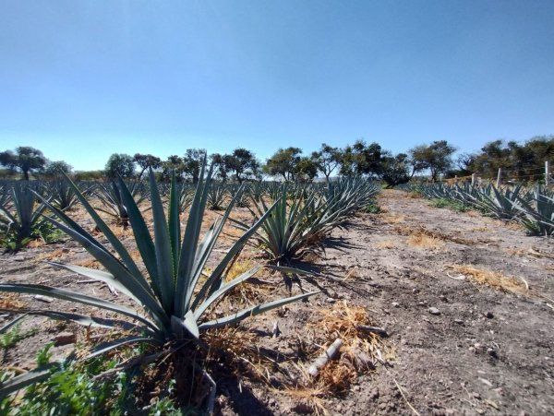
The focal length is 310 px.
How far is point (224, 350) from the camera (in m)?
1.425
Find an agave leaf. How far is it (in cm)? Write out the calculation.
Position in the image: (191, 245)
Opposite edges: (178, 315), (204, 157)
Size in pixels = √((204 − 178)² + (315 − 157)²) = 160 px
Real size ≈ 73.8 cm
Depth = focal length × real size / size in pixels = 310 × 73.8 / 160 = 143.0 cm
